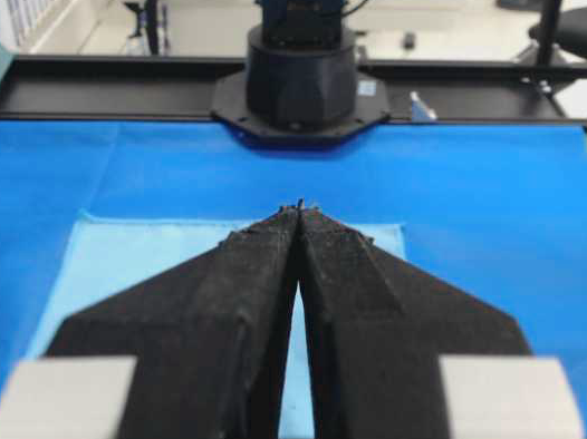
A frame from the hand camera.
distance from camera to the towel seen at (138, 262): 0.585 m.
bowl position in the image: Bowl not found.
